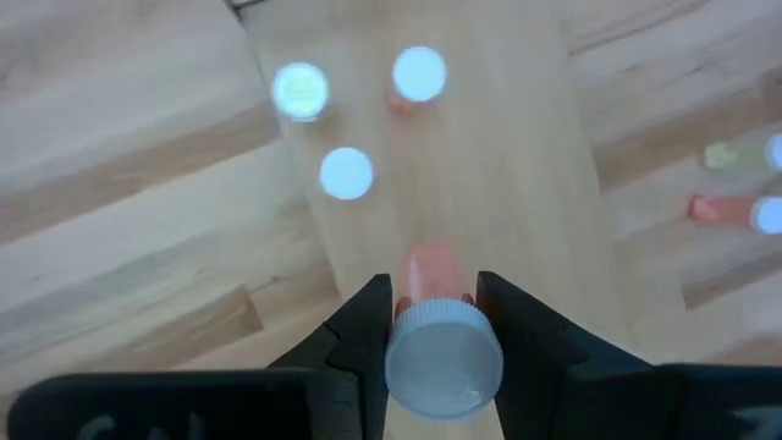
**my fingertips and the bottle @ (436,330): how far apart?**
It's 0.035 metres.

